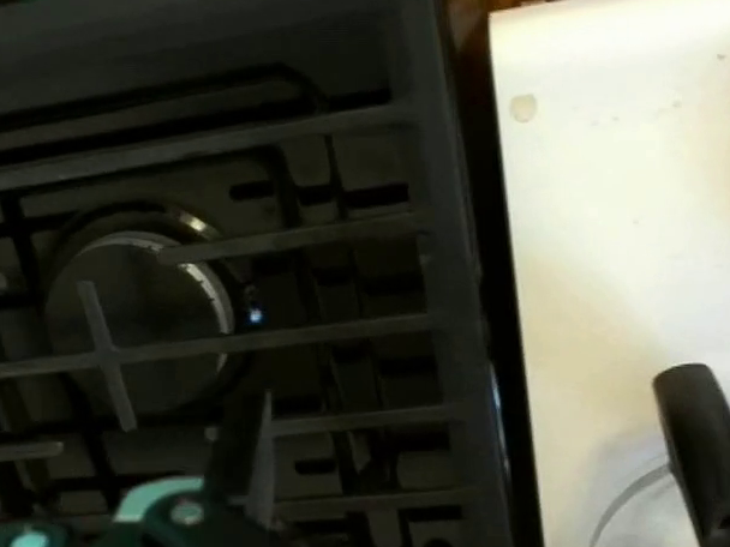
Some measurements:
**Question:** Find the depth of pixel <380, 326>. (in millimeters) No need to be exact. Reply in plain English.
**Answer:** I'd estimate 433 mm.

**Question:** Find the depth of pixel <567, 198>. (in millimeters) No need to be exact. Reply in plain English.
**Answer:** I'd estimate 428 mm.

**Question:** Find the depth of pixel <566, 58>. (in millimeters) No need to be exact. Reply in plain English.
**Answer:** I'd estimate 409 mm.

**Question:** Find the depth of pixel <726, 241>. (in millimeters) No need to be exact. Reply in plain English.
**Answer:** I'd estimate 424 mm.

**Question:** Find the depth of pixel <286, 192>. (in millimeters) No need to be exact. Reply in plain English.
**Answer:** I'd estimate 464 mm.

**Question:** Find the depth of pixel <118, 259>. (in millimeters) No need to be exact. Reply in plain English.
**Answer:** I'd estimate 486 mm.

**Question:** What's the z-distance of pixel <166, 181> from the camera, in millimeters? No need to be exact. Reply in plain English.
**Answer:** 477 mm.

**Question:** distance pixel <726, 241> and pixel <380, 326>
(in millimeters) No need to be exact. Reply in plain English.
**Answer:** Roughly 169 mm in a straight line.

